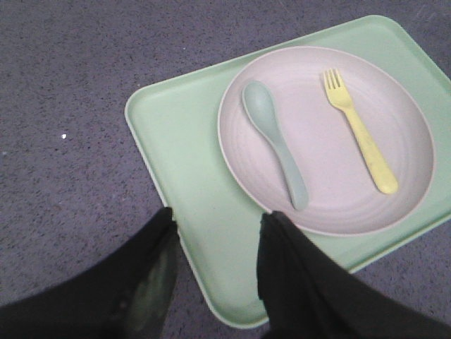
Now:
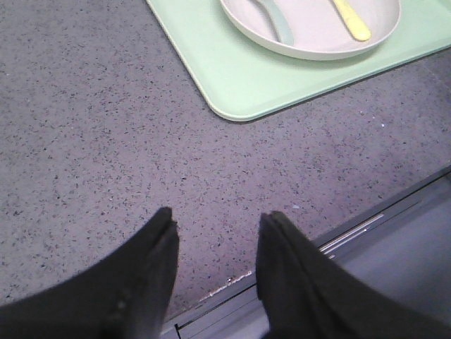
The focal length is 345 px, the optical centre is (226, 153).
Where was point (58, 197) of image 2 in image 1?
out of view
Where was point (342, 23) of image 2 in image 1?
[364, 165]
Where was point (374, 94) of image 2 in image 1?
[400, 275]
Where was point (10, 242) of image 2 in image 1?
out of view
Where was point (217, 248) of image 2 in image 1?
out of view
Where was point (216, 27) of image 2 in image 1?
[218, 173]
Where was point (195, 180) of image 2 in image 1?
out of view
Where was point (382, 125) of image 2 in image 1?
hidden
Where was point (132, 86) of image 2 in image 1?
hidden
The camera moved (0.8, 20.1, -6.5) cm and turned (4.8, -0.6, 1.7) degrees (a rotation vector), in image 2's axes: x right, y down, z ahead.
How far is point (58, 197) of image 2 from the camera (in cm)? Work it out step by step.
In image 1: out of view, so can't triangulate
Depth ≈ 29.1 cm
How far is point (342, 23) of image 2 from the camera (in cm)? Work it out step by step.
In image 1: (364, 165)
Lens distortion: small
Without the rotation = (364, 165) rotated by (-4.8, 0.6, -1.7) degrees = (370, 190)
Disparity in y = 190 - 23 = 167 px
Pixels from centre = 190 - 153 = 37 px
Depth = (focal length × move down - pixels from centre × move ahead) / disparity = (345 × 20.1 - 37 × (-6.5)) / 167 = (6934.5 - (-240.5)) / 167 = 7175 / 167 = 43.0 cm
